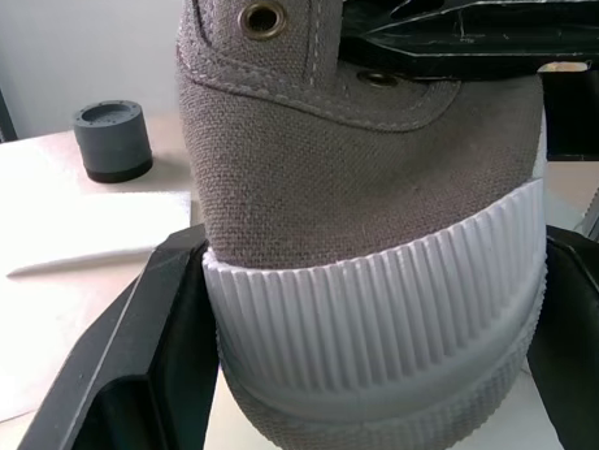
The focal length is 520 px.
The depth at point [435, 180] is 7.3 cm.
From the lens, point [402, 418] is about 7.3 cm away.
Point [304, 208] appears at a camera distance of 7.0 cm.
Looking through the camera, point [234, 341] is about 7.5 cm away.
Between point [450, 109] and point [215, 215], the distance is 4.0 cm.
